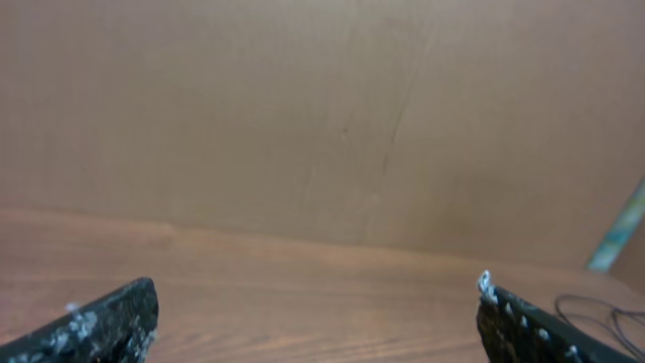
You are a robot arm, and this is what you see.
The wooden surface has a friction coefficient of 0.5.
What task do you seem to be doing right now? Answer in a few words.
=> No clear task; gripper is open and empty
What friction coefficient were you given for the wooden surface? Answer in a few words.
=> A coefficient of 0.5
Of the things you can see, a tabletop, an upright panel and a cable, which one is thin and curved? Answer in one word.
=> Cable
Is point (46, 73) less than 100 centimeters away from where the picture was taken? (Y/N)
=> Y
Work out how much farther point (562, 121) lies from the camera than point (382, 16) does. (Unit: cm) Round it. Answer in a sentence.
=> The gap is 15 centimeters.
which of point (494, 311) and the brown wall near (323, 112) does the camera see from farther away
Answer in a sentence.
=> My answer is the brown wall near (323, 112).
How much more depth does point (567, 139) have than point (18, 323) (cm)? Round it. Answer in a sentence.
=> My estimate is 37 centimeters.
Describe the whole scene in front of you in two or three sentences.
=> I see a brown wooden surface with a plain, lighter brown upright panel or wall behind it. A dark cable curves at the right, below a blurry blue-green strip at the edge of the view. The two dark, white-flecked fingers of my gripper are spread apart at the bottom corners.
